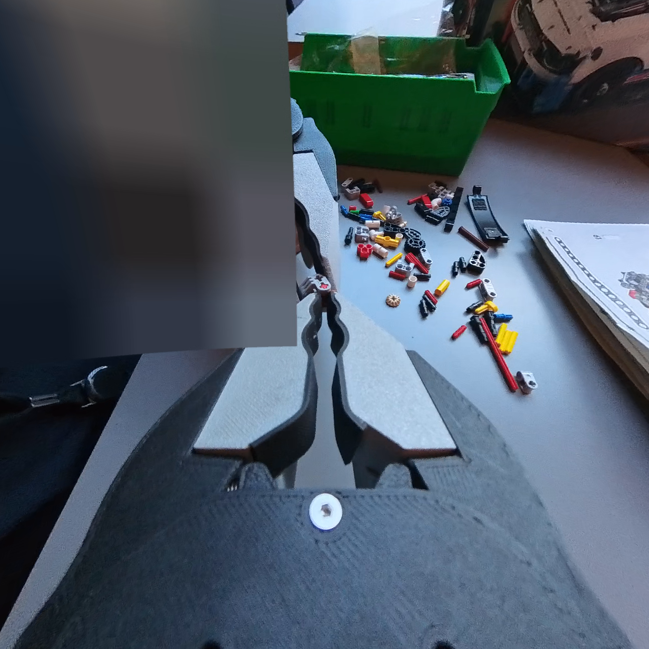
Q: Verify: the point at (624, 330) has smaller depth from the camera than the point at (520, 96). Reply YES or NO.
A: YES
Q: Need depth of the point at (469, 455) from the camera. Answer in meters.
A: 0.063
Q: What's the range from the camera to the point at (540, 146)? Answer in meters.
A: 0.423
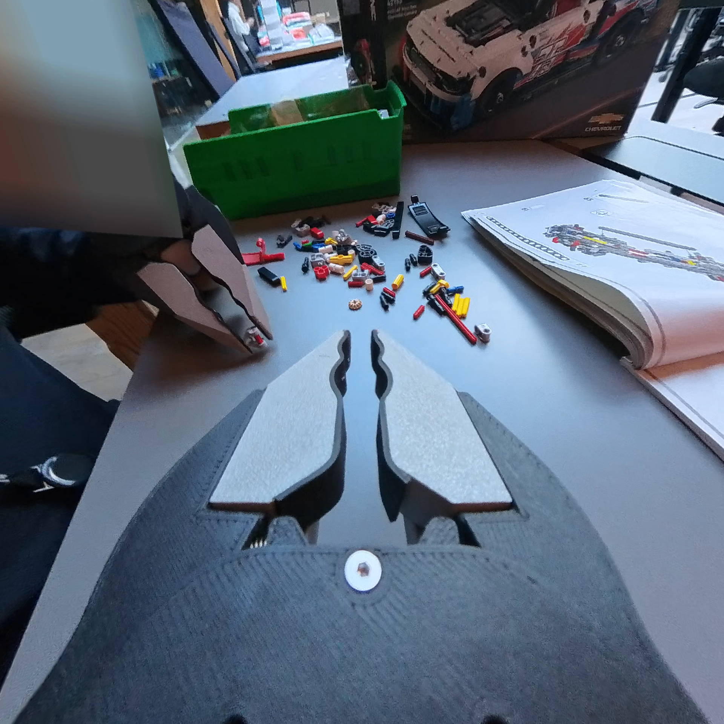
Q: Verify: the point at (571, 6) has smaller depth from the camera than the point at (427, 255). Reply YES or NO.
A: NO
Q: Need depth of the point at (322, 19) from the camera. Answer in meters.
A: 3.156
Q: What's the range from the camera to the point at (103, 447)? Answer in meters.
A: 0.218
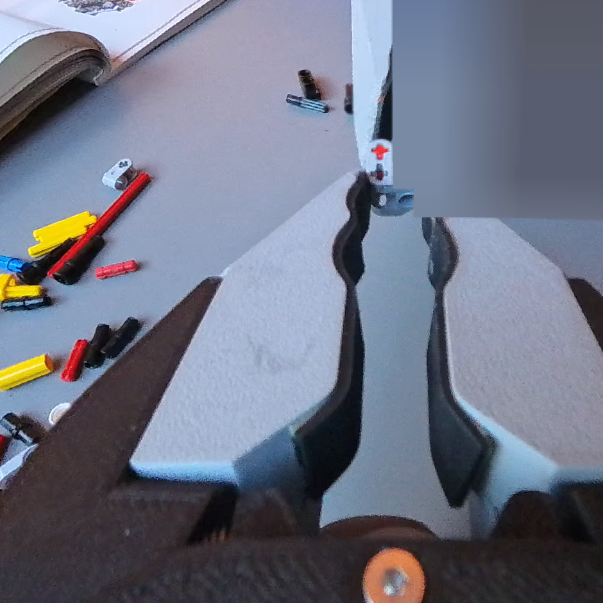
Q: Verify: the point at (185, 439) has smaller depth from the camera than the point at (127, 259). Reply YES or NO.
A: YES
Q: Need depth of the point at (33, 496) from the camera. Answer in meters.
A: 0.072
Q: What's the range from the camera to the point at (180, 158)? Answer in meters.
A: 0.272
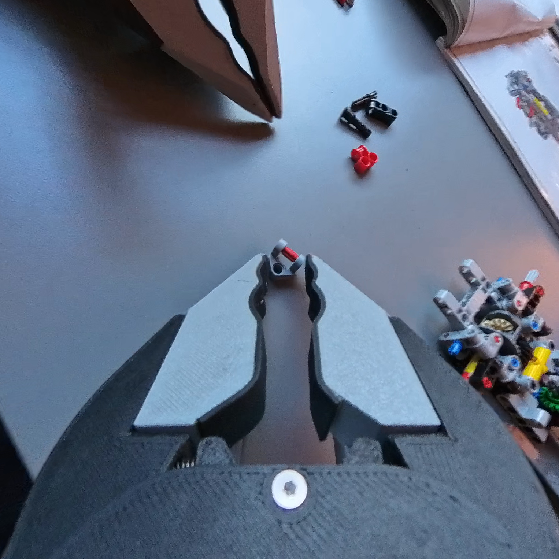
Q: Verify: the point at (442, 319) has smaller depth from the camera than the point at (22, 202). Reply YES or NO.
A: NO
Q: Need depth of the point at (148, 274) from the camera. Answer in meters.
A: 0.136
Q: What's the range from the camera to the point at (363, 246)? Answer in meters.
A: 0.178
